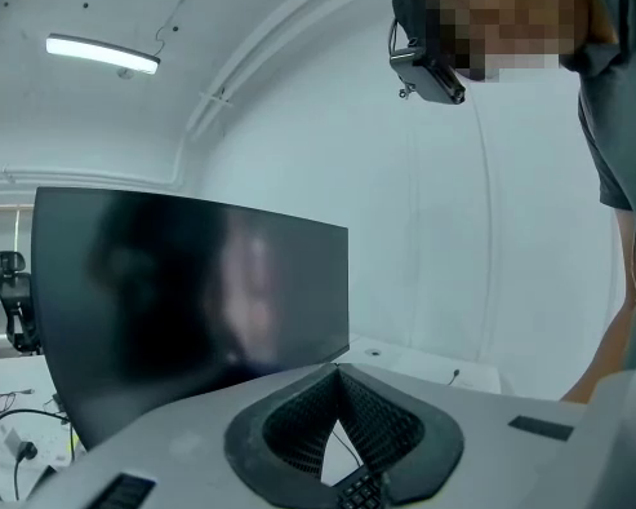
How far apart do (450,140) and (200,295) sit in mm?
966

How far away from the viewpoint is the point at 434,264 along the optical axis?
68.0 cm

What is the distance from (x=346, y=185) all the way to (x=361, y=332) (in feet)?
2.48

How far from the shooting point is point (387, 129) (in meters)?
0.84

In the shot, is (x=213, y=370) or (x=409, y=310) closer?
(x=213, y=370)

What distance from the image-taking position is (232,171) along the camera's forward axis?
6.602 ft

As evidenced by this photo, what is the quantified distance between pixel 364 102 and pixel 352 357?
1.28 m

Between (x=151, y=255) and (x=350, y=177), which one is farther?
(x=350, y=177)

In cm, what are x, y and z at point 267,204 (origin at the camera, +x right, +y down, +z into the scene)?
(-39.6, -39.3, 150.6)

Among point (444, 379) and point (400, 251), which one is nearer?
point (444, 379)

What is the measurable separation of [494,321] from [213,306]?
820mm

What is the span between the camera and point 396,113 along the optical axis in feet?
2.66

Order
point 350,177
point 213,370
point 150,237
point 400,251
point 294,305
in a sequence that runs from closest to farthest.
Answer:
1. point 150,237
2. point 213,370
3. point 294,305
4. point 400,251
5. point 350,177

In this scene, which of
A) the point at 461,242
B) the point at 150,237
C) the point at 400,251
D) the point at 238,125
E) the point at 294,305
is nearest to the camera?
the point at 150,237

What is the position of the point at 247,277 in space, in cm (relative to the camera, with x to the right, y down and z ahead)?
(-11.6, 3.6, 30.9)

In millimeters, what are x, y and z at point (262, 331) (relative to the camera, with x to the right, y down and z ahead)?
(-100, 135, 325)

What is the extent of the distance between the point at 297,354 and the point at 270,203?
1.29m

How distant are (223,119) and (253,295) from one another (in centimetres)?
303.9

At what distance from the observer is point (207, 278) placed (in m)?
0.26

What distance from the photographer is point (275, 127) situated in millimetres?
1534

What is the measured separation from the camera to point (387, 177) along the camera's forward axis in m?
0.84

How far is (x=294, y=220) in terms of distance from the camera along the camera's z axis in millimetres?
386

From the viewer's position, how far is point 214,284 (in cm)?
26.8
